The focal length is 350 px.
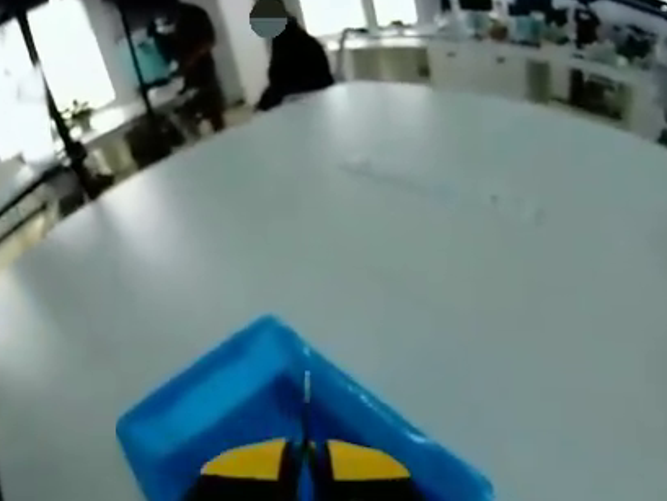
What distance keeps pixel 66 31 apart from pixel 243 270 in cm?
422.9

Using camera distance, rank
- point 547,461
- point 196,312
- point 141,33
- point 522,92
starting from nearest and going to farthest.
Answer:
point 547,461 < point 196,312 < point 141,33 < point 522,92

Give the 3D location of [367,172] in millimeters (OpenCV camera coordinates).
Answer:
(50, -112, 484)

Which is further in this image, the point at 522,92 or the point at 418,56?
the point at 418,56

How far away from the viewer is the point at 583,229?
32.2 cm

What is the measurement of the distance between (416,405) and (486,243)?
7.43 inches

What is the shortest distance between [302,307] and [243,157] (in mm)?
420

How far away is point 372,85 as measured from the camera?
100.8 cm

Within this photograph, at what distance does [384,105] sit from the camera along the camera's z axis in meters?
0.79

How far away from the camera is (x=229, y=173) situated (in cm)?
56.3

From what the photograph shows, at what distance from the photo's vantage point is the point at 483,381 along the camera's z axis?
0.21 m

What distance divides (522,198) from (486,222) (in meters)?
0.08

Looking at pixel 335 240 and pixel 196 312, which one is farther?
pixel 335 240

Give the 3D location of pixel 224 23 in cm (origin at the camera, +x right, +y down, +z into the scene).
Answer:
(-126.1, -283.4, 344.2)

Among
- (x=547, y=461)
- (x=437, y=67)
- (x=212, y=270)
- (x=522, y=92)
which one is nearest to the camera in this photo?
(x=547, y=461)

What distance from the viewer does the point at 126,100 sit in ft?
10.58

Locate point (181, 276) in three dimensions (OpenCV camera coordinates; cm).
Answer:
(-16.4, 2.7, 34.8)

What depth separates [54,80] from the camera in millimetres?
2510

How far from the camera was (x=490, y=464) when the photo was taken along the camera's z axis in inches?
6.37

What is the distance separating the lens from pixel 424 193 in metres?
0.42

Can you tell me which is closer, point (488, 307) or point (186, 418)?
point (186, 418)

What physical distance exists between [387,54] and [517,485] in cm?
331.3

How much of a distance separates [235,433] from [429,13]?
6553 mm
